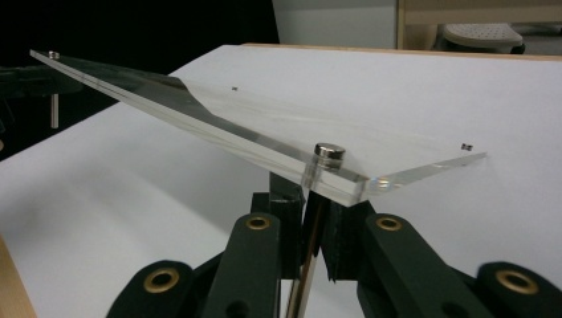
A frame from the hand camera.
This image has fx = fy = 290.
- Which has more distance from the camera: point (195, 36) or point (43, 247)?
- point (195, 36)
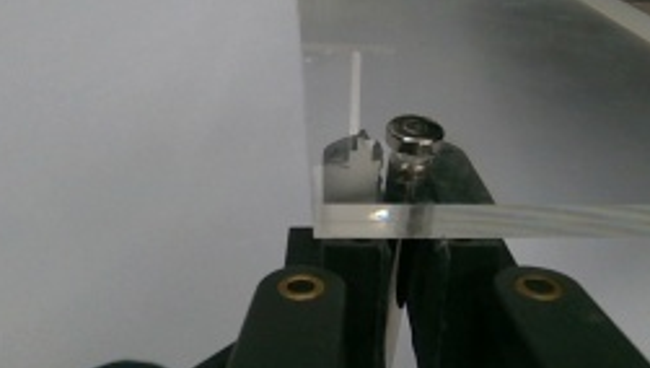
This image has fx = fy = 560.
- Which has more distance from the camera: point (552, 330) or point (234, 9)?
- point (234, 9)
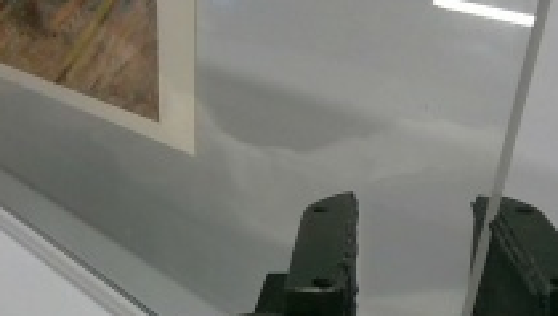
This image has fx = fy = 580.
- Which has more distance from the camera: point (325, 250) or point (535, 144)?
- point (535, 144)
